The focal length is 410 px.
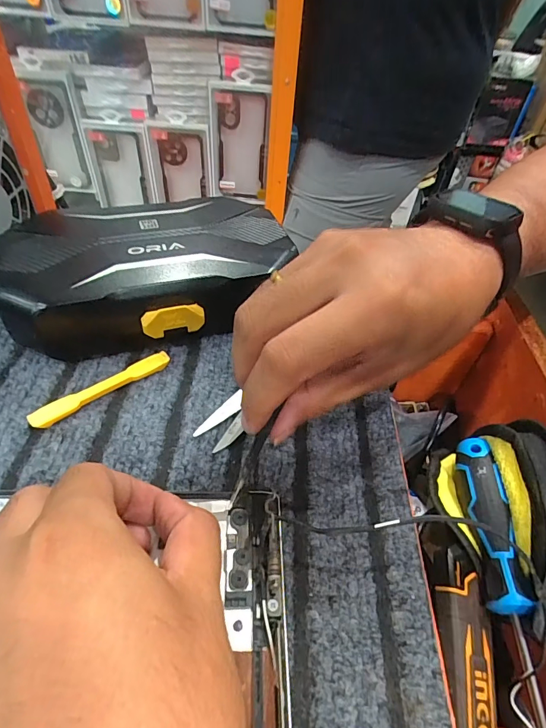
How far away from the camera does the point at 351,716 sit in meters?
0.147

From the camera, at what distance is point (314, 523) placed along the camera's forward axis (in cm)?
19.4

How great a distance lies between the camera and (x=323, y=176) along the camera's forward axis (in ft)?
2.272

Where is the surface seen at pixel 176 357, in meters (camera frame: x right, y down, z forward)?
(-0.062, -0.004, 0.260)

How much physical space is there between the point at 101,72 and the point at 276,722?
2.675 feet

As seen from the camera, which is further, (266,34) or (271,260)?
(266,34)

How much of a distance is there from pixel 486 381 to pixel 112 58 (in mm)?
708

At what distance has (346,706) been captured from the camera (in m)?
0.149

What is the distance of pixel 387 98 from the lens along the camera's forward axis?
0.588 meters

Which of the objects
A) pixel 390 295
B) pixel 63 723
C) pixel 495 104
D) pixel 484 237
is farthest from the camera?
pixel 495 104

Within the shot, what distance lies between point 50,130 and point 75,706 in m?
0.835

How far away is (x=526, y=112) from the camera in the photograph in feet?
5.546

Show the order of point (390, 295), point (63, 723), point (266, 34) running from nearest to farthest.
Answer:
point (63, 723) → point (390, 295) → point (266, 34)

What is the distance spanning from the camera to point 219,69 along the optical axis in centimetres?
62.7

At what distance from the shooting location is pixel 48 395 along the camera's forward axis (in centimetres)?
23.1

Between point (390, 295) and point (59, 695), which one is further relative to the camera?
point (390, 295)

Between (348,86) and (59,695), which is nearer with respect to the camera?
(59,695)

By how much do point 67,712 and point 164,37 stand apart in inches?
30.25

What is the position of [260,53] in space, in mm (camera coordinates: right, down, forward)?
(-19, -467, 611)

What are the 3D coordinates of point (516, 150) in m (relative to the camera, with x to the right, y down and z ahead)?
(1.034, -0.908, 1.728)

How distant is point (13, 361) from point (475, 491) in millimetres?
310

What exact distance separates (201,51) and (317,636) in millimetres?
740

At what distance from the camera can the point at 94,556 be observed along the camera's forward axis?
0.338 ft
